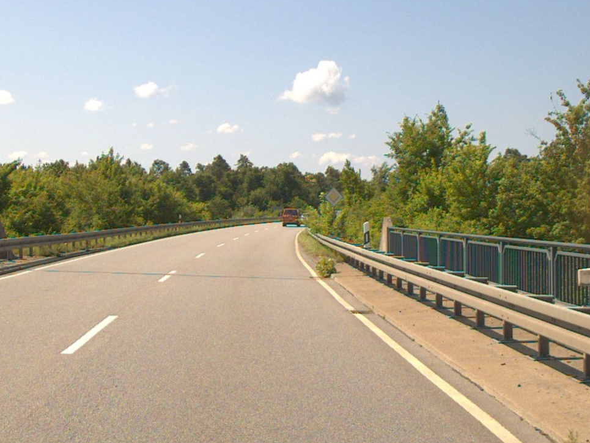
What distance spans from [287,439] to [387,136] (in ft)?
135

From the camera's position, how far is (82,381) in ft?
29.4

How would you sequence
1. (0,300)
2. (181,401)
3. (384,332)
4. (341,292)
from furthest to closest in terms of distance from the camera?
(341,292) → (0,300) → (384,332) → (181,401)

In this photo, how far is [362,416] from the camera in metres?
7.69

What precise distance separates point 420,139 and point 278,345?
1367 inches

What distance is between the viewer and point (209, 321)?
46.9 feet

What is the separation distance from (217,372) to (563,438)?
376 centimetres

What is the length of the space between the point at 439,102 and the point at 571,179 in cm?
1612

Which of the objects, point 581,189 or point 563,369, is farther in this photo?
point 581,189

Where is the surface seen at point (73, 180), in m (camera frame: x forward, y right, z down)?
(72.80, -16.55, -2.86)

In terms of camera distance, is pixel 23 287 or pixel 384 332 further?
pixel 23 287

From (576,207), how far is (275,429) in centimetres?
2575

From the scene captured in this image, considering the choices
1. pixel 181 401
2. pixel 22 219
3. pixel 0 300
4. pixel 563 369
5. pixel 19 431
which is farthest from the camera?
pixel 22 219

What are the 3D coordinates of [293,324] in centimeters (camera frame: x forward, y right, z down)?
(1403, -2, 140)

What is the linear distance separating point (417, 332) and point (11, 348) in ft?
16.7

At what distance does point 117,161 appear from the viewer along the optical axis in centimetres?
7506

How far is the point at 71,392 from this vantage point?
8.35 meters

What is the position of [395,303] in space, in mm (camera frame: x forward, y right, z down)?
(16596, 1665, 1313)

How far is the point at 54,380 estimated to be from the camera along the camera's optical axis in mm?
8933

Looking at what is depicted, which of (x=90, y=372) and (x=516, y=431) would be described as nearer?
(x=516, y=431)

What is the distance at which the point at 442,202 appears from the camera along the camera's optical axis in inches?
1657

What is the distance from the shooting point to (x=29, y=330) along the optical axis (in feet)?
41.9

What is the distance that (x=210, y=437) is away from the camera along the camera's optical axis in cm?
691
